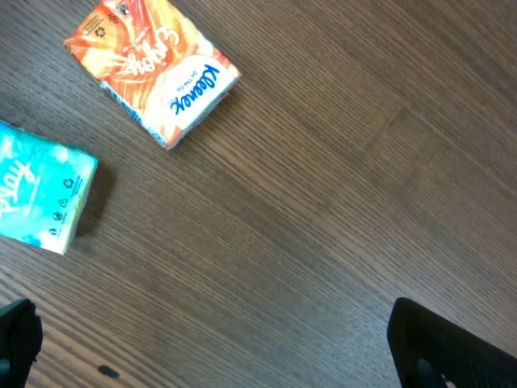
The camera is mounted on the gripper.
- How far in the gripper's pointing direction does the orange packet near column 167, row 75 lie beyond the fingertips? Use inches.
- About 4.1 in.
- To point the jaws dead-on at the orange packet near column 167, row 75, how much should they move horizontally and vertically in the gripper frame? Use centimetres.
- It's 2.2 cm to the left and 5.0 cm up.
